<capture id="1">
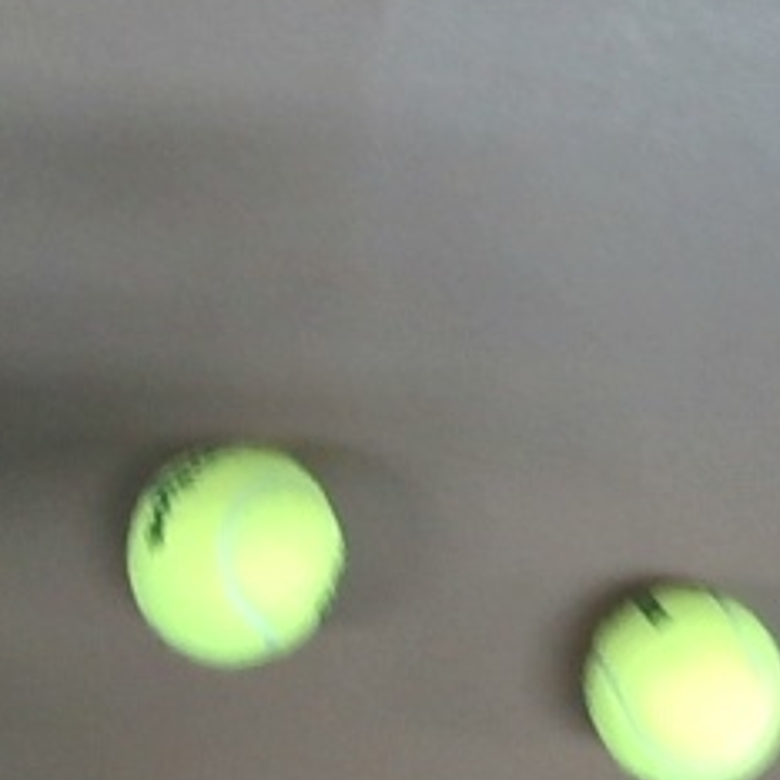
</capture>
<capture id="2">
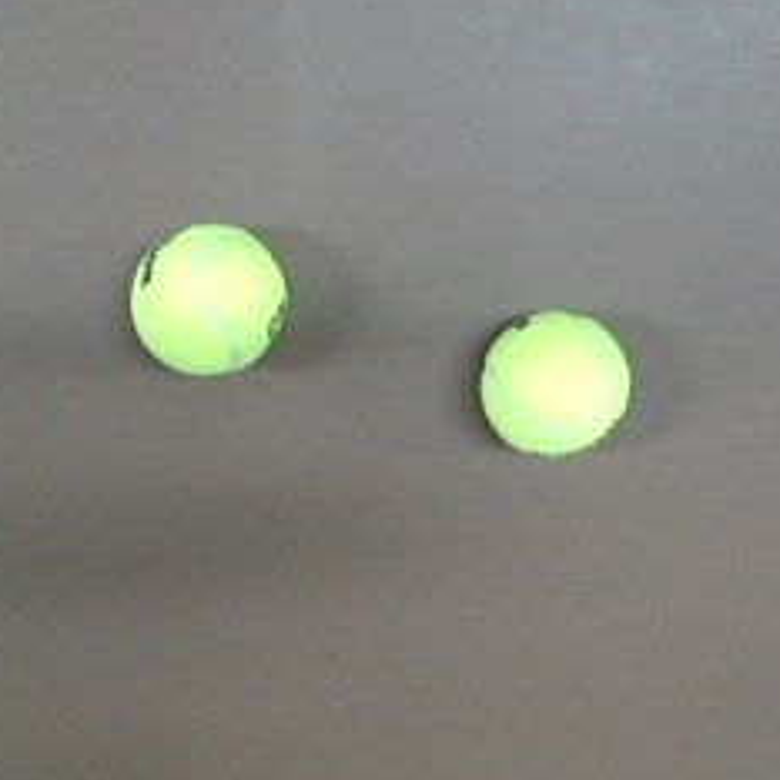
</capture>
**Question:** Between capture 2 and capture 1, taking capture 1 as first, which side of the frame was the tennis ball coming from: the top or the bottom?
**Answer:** the bottom

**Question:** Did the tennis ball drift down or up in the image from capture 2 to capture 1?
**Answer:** down

